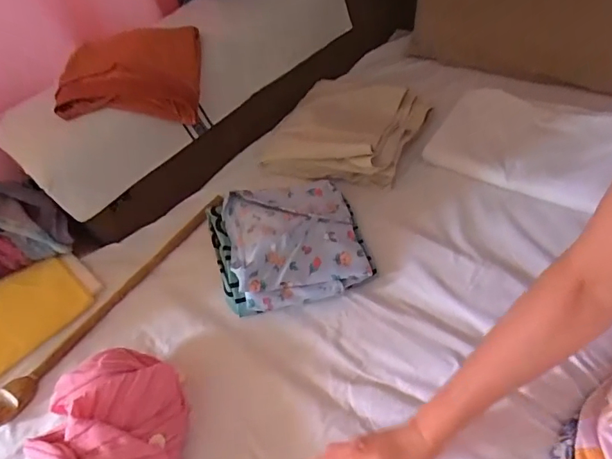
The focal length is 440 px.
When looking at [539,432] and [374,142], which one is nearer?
[539,432]

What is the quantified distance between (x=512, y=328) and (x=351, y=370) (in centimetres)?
23.2

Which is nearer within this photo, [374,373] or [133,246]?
[374,373]

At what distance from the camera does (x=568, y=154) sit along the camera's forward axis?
0.715 metres

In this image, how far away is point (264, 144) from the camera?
82.9 centimetres

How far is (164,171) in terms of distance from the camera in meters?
0.804

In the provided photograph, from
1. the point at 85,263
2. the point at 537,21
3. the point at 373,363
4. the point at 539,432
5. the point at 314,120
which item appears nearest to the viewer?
the point at 539,432

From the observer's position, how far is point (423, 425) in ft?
1.398

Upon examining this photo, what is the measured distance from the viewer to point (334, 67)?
3.641 ft

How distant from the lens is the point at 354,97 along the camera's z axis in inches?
33.25

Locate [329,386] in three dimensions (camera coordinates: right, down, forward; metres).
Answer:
(0.032, 0.205, 0.569)

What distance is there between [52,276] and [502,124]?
80.9 cm

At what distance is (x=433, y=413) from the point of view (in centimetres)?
42.7

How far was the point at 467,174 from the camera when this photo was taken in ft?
2.573

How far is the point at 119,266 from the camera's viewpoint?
72.3 centimetres

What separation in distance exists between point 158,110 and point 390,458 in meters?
0.633

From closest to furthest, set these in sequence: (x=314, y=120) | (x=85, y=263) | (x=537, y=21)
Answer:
(x=85, y=263) < (x=314, y=120) < (x=537, y=21)

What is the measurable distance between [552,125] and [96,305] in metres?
0.815

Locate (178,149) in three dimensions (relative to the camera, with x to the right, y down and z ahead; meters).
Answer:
(-0.229, -0.144, 0.816)

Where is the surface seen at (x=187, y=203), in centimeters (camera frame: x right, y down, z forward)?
(-21.8, -4.7, 82.8)

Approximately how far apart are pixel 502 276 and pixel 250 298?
0.367 metres

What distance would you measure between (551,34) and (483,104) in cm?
36.6

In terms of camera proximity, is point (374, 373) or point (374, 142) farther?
point (374, 142)
